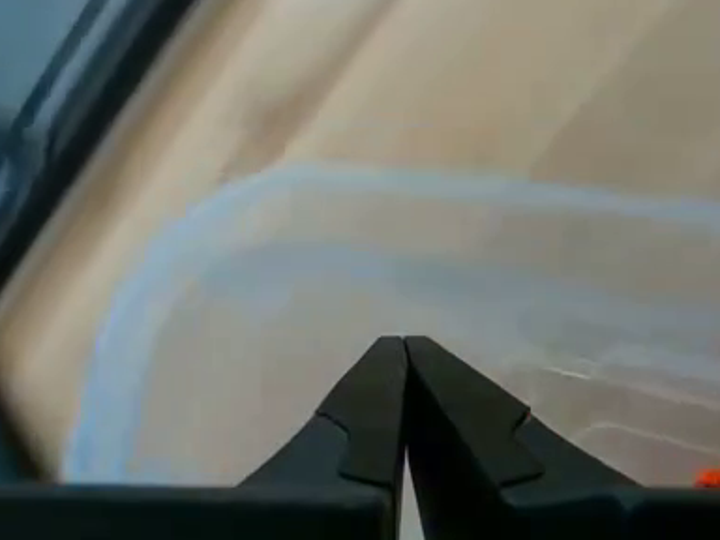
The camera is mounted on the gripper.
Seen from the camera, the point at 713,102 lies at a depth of 19.5 cm.
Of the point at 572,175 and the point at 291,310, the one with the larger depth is the point at 291,310.
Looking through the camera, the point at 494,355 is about 21.5 cm away.
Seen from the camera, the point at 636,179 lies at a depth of 20.2 cm.
